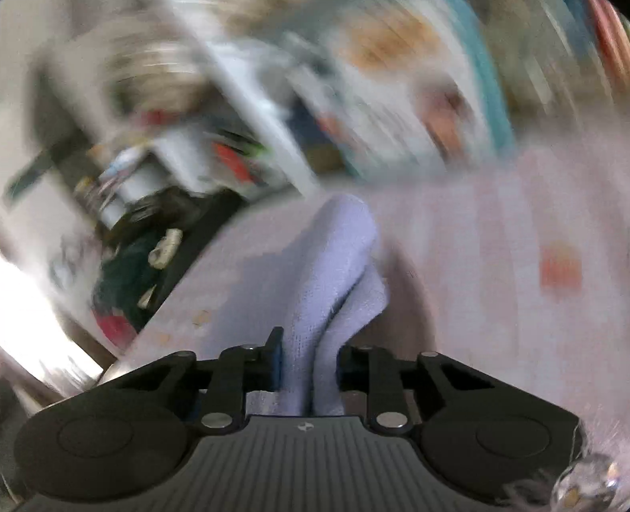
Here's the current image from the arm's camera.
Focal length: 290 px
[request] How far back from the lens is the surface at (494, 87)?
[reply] I'd say 26.6 centimeters.
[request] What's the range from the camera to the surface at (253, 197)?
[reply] About 73.7 centimeters from the camera.
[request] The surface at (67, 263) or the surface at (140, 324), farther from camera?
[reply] I think the surface at (67, 263).
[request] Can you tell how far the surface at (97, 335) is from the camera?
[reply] 200.6 centimeters, roughly.
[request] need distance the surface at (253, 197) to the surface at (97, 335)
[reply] Estimated: 229.5 centimeters.
